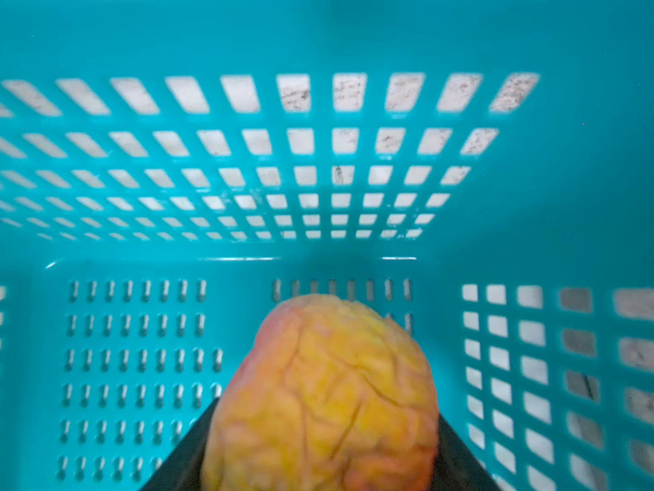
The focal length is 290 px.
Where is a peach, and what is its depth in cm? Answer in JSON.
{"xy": [323, 396], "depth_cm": 6.6}
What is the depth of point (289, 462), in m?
0.061
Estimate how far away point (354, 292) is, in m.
0.136
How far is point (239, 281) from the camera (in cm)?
14.0
